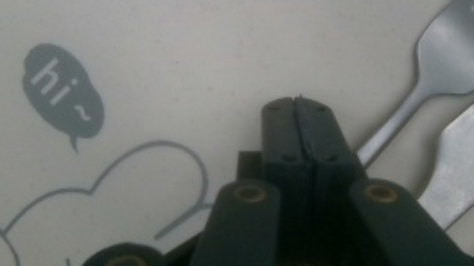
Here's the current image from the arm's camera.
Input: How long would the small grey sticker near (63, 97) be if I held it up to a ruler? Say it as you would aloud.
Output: thirty-two millimetres
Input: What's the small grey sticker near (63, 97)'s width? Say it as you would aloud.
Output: nineteen millimetres
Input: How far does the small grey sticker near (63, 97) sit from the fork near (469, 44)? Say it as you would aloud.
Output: one hundred twenty-three millimetres
